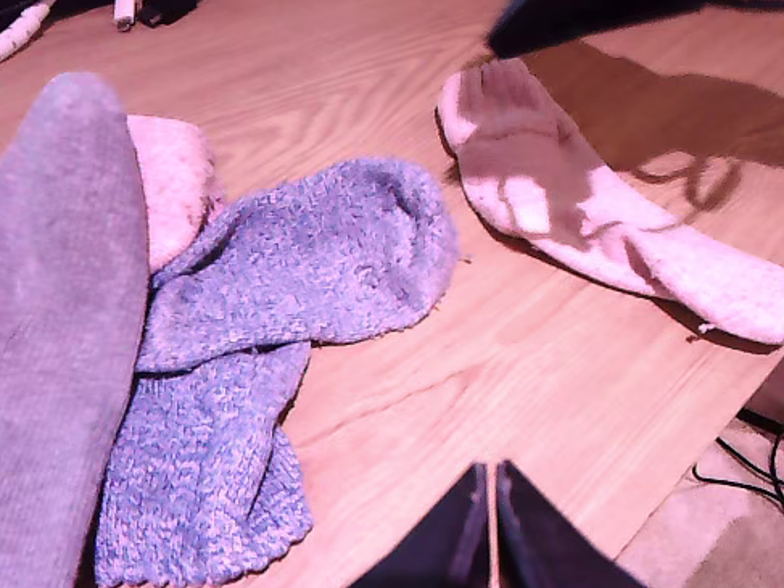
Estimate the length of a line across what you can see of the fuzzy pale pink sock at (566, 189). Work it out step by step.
True size ~ 22.3 cm
Endpoints: (441, 93), (764, 342)
Apparent size = sqrt((764 - 441)**2 + (342 - 93)**2) = 408 px
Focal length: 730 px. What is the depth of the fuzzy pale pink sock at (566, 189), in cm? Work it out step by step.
Distance from the camera = focal length * true size / apparent size = 730 * 22.3 / 408 = 39.9 cm
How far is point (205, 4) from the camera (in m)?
0.477
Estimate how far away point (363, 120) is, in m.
0.428
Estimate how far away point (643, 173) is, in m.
0.434
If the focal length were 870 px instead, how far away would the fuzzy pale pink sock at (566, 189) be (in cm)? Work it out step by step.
Distance from the camera = focal length * true size / apparent size = 870 * 22.3 / 408 = 47.6 cm
